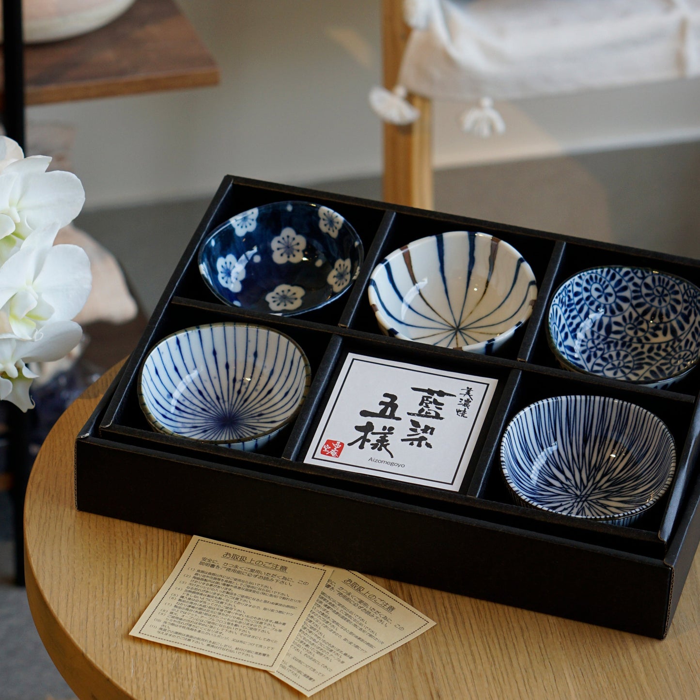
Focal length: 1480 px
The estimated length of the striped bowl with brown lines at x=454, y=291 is one hundred three millimetres.
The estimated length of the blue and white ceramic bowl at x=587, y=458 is ninety-seven millimetres.
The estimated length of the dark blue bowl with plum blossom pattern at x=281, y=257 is one hundred four millimetres.
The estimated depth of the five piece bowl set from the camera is nine hundred twenty-seven millimetres.
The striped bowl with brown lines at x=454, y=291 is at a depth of nine hundred twenty-six millimetres.
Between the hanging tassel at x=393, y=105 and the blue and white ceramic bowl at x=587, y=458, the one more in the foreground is the blue and white ceramic bowl.
